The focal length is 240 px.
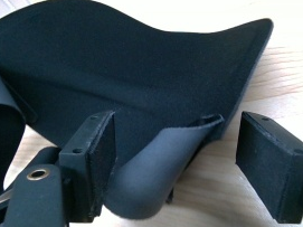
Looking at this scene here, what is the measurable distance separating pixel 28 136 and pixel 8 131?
0.06 metres

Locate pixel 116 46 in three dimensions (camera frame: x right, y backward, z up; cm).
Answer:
(-3.0, -21.4, 5.8)

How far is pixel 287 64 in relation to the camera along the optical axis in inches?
6.30

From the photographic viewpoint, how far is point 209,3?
8.82 inches

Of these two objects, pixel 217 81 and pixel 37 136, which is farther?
pixel 37 136

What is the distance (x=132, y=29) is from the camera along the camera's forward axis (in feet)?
0.72

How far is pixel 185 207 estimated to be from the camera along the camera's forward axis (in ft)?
0.43

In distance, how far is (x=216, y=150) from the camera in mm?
146

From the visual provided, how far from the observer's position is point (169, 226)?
0.428 feet

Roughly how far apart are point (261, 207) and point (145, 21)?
19.1 cm

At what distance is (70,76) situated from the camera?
0.681 feet

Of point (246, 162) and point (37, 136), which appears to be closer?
point (246, 162)

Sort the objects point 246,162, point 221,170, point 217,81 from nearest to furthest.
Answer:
point 246,162 < point 221,170 < point 217,81

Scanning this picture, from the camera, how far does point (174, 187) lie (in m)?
0.14

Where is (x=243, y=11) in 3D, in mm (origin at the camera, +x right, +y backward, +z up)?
(77, -203, 85)

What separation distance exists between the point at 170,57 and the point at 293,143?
13.6 cm

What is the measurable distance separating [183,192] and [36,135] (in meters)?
0.13
